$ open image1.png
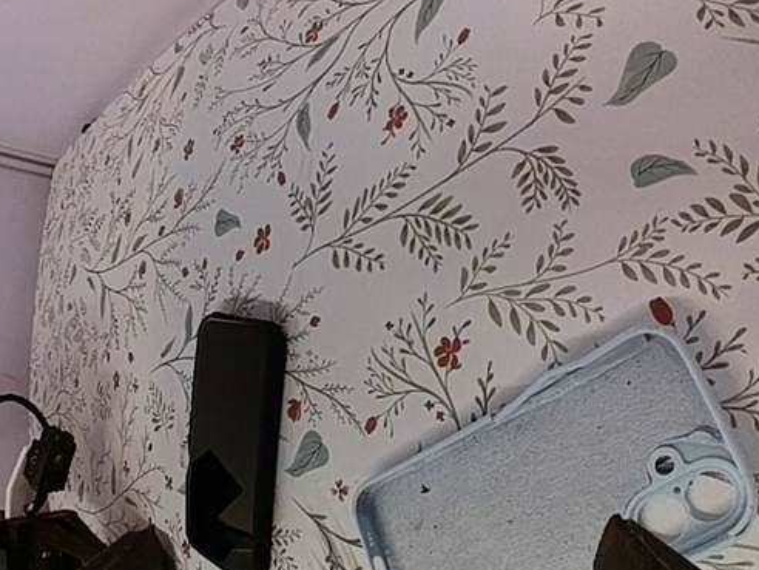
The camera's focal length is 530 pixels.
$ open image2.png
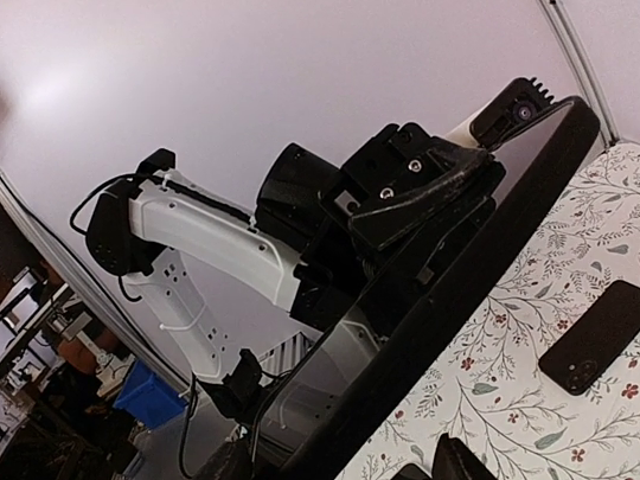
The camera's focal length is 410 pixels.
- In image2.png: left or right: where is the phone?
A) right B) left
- A)
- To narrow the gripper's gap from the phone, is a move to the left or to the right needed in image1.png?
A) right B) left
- B)
